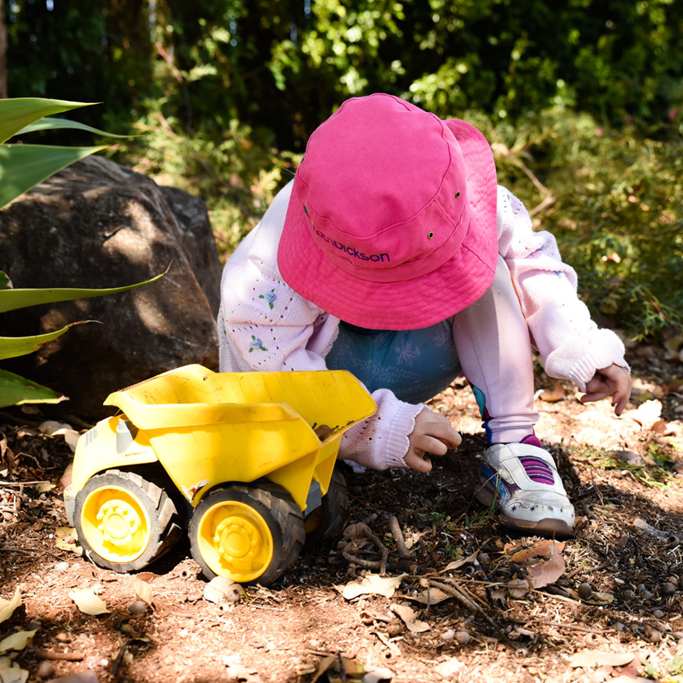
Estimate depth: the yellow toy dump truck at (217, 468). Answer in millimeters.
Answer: Somewhere near 1074 millimeters.
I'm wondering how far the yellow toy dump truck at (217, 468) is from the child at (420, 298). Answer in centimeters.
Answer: Best guess: 27 centimeters.
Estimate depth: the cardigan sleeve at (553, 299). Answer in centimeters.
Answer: The cardigan sleeve at (553, 299) sits about 127 centimeters away.
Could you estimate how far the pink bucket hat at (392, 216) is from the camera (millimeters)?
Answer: Roughly 1048 millimeters.
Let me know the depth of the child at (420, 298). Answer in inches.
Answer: The child at (420, 298) sits about 44 inches away.
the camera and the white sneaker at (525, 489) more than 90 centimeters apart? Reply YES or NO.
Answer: YES
